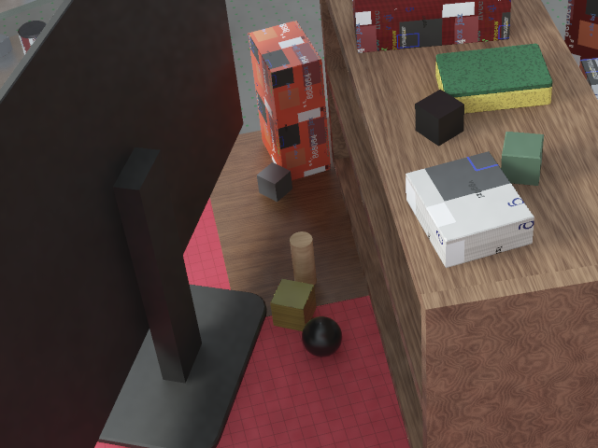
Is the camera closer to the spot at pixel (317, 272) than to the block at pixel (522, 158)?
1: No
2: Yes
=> 1
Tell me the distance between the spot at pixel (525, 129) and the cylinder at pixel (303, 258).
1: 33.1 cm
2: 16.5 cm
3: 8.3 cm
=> 1
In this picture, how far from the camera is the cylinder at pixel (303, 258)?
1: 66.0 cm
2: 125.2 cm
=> 2
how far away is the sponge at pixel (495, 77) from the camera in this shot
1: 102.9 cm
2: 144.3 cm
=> 1
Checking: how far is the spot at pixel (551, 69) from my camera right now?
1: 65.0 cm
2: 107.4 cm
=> 2
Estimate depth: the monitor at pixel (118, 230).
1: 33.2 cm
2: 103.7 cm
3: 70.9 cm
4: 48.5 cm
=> 2
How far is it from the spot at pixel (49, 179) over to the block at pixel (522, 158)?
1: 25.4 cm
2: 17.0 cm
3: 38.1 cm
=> 3
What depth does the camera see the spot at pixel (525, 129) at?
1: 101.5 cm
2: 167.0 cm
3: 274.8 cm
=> 1
